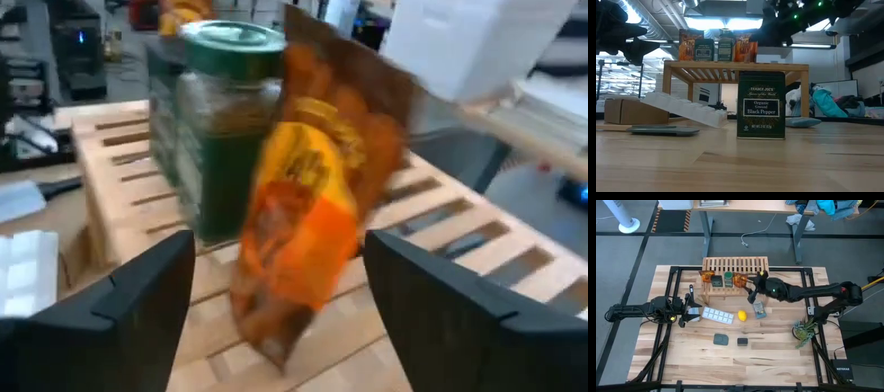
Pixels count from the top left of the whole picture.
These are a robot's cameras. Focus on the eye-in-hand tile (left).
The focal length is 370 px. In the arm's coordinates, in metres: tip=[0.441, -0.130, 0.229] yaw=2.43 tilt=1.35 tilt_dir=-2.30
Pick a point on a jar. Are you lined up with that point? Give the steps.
Jar: at (219, 133)
Going straight down, the gripper lands at: (258, 372)
Offset right in the picture ≈ -0.023 m
Offset up in the picture ≈ 0.056 m
Picture right, in the arm's axes = (cos(yaw), sin(yaw)) = (cos(2.43), sin(2.43)) = (-0.757, 0.653)
Picture up, in the arm's axes = (-sin(yaw), cos(yaw)) = (-0.653, -0.757)
Move = offset right * picture right + offset up * picture up = -0.023 * (-0.757, 0.653) + 0.056 * (-0.653, -0.757) = (-0.019, -0.057) m
Goal = tip + move = (0.441, -0.130) + (-0.019, -0.057) = (0.422, -0.187) m
Length of the move = sqrt((-0.019)^2 + (-0.057)^2) = 0.060 m
Lined up (within 0.02 m)? 0.060 >= 0.02, so no
